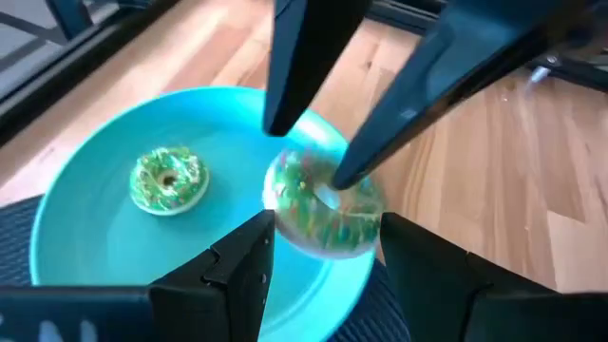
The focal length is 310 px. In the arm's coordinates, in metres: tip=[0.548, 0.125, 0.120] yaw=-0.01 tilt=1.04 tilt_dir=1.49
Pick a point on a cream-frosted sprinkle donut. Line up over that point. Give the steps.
Cream-frosted sprinkle donut: pixel (323, 214)
Where the gripper would land: (334, 228)
Offset right in the image ≈ -0.006 m
Offset up in the image ≈ 0.001 m
Image right, in the arm's axes = (cos(yaw), sin(yaw)) = (cos(-0.01), sin(-0.01)) = (1.000, -0.010)
Image up, in the arm's axes = (-sin(yaw), cos(yaw)) = (0.010, 1.000)
Move = offset right × image right + offset up × image up = -0.006 × (1.000, -0.010) + 0.001 × (0.010, 1.000) = (-0.006, 0.001) m
New position = tip + move = (0.548, 0.125) + (-0.006, 0.001) = (0.542, 0.126) m
Distance to move = √((-0.006)² + 0.001²) = 0.006 m
Lined up before the move (within 0.02 m)? 0.006 < 0.02, so yes
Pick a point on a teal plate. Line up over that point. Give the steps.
Teal plate: pixel (86, 247)
Where the gripper would land: (334, 228)
Offset right in the image ≈ -0.136 m
Offset up in the image ≈ 0.030 m, ignoring height (the point only appears below the landing spot because of the viewpoint)
Image right, in the arm's axes = (cos(yaw), sin(yaw)) = (cos(-0.01), sin(-0.01)) = (1.000, -0.010)
Image up, in the arm's axes = (-sin(yaw), cos(yaw)) = (0.010, 1.000)
Move = offset right × image right + offset up × image up = -0.136 × (1.000, -0.010) + 0.030 × (0.010, 1.000) = (-0.136, 0.031) m
New position = tip + move = (0.548, 0.125) + (-0.136, 0.031) = (0.412, 0.156) m
Distance to move = √((-0.136)² + 0.031²) = 0.139 m
Lined up before the move (within 0.02 m)? 0.139 ≥ 0.02, so no
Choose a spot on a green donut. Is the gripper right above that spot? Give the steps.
Green donut: pixel (169, 179)
Where the gripper would land: (334, 228)
Offset right in the image ≈ -0.093 m
Offset up in the image ≈ 0.071 m
Image right, in the arm's axes = (cos(yaw), sin(yaw)) = (cos(-0.01), sin(-0.01)) = (1.000, -0.010)
Image up, in the arm's axes = (-sin(yaw), cos(yaw)) = (0.010, 1.000)
Move = offset right × image right + offset up × image up = -0.093 × (1.000, -0.010) + 0.071 × (0.010, 1.000) = (-0.092, 0.072) m
New position = tip + move = (0.548, 0.125) + (-0.092, 0.072) = (0.456, 0.197) m
Distance to move = √((-0.092)² + 0.072²) = 0.117 m
Lined up (within 0.02 m)? 0.117 ≥ 0.02, so no
